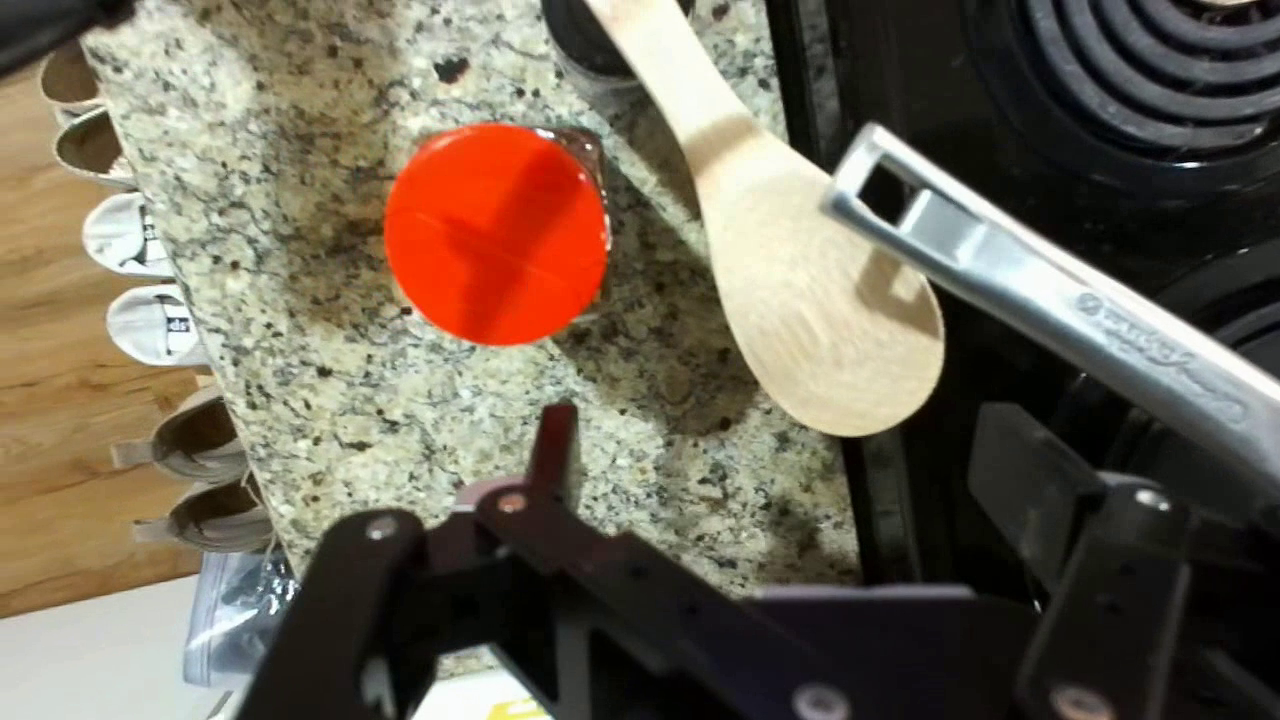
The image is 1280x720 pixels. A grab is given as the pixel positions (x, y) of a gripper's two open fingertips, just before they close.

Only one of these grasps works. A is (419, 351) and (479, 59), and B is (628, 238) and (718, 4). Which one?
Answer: A

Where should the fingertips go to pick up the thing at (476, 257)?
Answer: [[431, 108], [581, 342]]

